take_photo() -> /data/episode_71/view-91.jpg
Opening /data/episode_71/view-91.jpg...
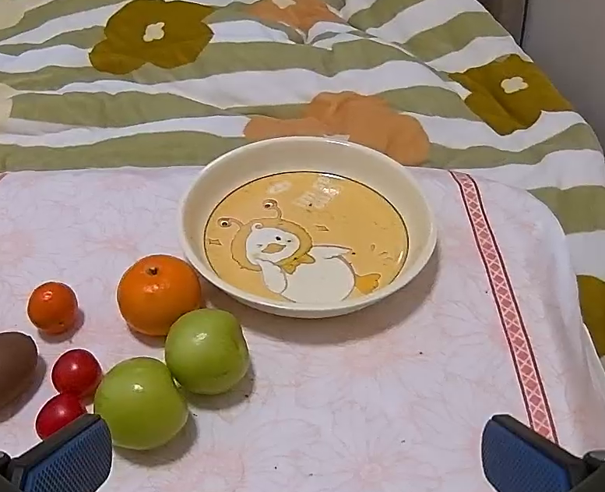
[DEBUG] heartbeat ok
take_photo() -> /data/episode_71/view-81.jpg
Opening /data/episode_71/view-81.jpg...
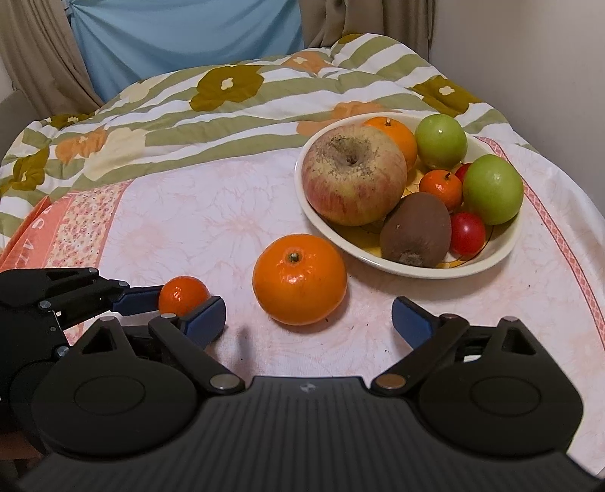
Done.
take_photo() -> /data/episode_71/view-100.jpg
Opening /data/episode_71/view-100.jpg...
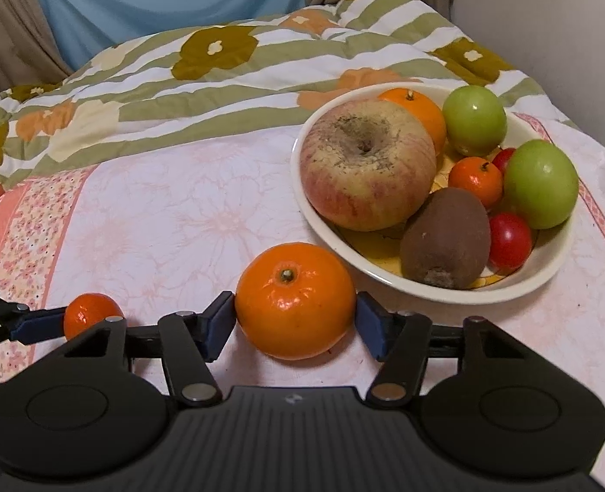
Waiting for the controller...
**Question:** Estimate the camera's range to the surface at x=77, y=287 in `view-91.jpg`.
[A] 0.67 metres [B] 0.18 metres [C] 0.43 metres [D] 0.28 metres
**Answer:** C

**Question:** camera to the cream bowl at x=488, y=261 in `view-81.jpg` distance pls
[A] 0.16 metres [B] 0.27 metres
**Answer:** A

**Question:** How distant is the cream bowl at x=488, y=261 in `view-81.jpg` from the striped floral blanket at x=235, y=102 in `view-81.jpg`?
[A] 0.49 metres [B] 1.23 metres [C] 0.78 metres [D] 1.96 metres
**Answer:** C

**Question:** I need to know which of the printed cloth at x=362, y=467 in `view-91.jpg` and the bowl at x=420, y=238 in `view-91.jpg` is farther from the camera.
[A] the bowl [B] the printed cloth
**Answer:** A

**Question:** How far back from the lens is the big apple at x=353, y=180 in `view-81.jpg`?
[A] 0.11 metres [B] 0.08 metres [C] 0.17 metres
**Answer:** C

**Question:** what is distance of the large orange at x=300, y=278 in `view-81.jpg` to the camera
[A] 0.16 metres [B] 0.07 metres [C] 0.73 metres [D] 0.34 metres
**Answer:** A

